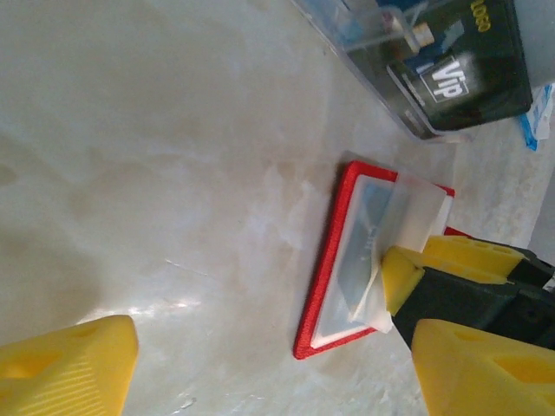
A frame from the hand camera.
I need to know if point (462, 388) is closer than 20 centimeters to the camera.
yes
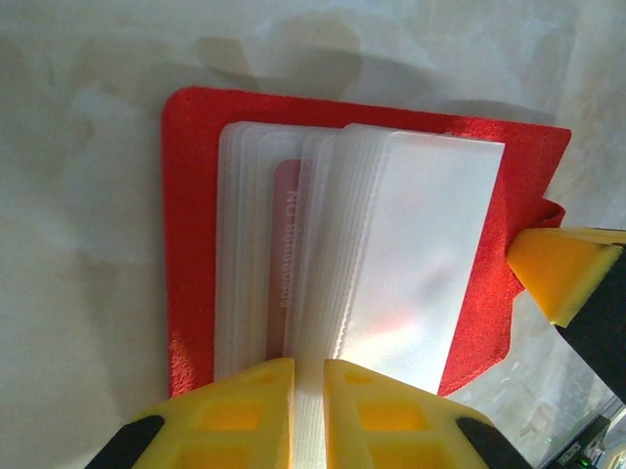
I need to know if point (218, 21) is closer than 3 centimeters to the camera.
no
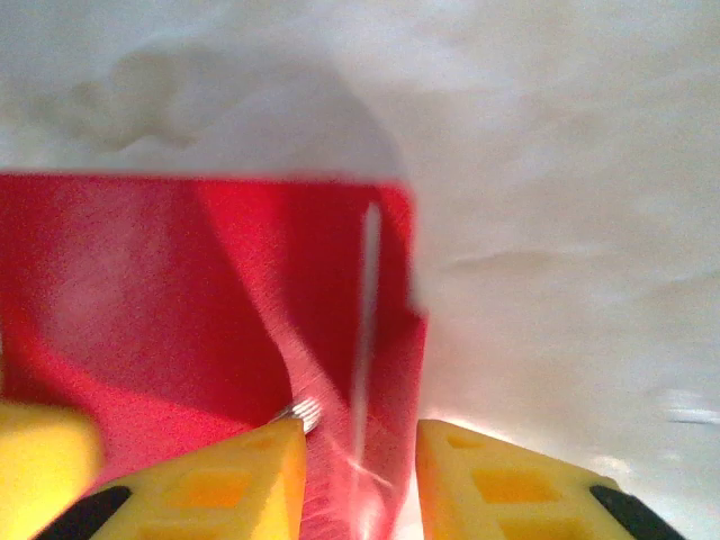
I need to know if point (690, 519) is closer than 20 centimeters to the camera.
yes
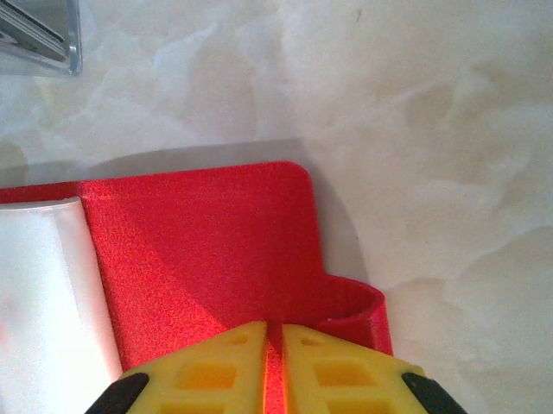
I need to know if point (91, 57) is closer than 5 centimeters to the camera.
no
